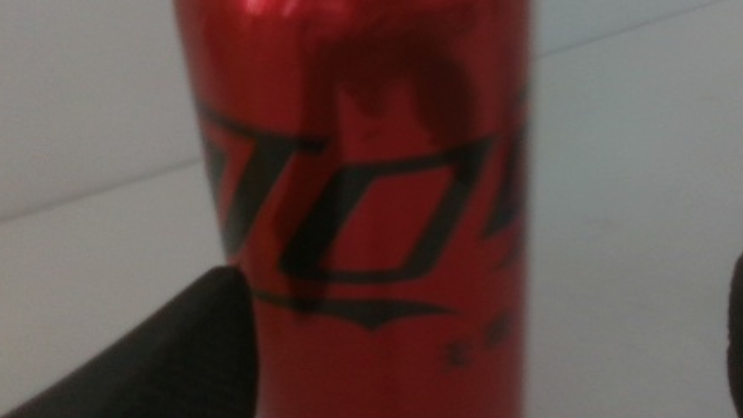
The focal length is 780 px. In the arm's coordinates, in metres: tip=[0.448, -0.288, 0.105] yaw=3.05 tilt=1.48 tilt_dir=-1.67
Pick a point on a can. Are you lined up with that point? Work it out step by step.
Can: pixel (365, 176)
Where the gripper would land if lowered vertically: below the picture
Offset right in the picture ≈ -0.034 m
Offset up in the picture ≈ 0.118 m
Picture right, in the arm's axes = (cos(yaw), sin(yaw)) = (cos(3.05), sin(3.05)) = (-0.996, 0.091)
Picture up, in the arm's axes = (-sin(yaw), cos(yaw)) = (-0.091, -0.996)
Move = offset right * picture right + offset up * picture up = -0.034 * (-0.996, 0.091) + 0.118 * (-0.091, -0.996) = (0.023, -0.121) m
New position = tip + move = (0.448, -0.288) + (0.023, -0.121) = (0.471, -0.409) m
Distance to move = sqrt(0.023^2 + (-0.121)^2) = 0.123 m
Lined up (within 0.02 m)? 0.123 >= 0.02, so no
